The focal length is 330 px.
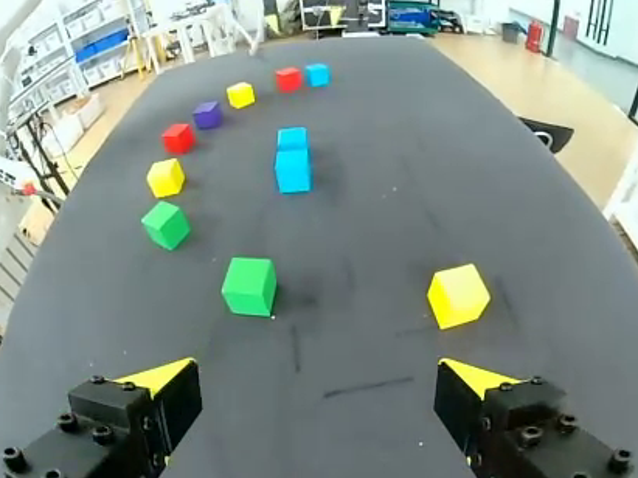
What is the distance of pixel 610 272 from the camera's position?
219 mm

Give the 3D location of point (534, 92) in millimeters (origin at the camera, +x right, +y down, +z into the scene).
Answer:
(1854, -1298, 2187)

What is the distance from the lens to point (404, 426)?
0.171 meters

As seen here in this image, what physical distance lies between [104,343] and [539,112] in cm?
271.8

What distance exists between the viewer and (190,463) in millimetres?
161

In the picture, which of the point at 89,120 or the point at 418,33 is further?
the point at 418,33

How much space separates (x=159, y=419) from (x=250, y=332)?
0.505ft

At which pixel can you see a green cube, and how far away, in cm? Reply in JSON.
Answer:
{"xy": [249, 287], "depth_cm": 21.4}

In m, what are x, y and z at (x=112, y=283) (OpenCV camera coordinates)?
(-0.196, 0.040, 0.266)

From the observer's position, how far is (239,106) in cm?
47.2

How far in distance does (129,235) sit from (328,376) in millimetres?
251

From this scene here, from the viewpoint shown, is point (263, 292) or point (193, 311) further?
point (193, 311)

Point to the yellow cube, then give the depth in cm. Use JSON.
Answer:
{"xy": [458, 297], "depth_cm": 19.4}

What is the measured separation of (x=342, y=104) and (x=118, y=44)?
4625 millimetres

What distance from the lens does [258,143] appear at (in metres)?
0.392

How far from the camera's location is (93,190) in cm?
37.7

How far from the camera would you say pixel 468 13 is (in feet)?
11.653

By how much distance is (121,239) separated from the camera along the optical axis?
303 millimetres

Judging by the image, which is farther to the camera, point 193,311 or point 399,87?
point 399,87
